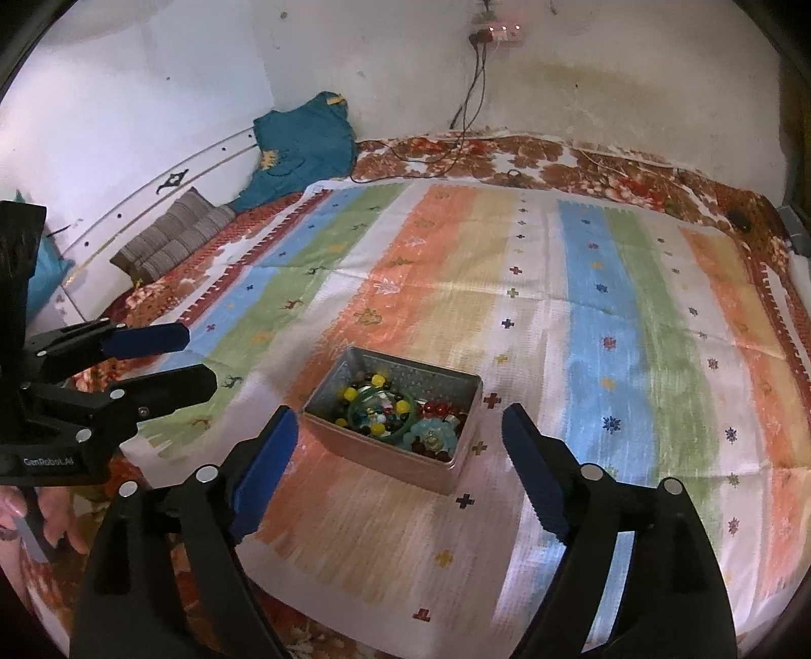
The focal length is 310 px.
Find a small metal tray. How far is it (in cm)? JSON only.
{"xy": [424, 380], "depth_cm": 30.2}
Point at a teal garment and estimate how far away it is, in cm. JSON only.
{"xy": [310, 145], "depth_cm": 92.3}
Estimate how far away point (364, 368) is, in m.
0.329
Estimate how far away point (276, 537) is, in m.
0.222
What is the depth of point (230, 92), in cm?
83.3
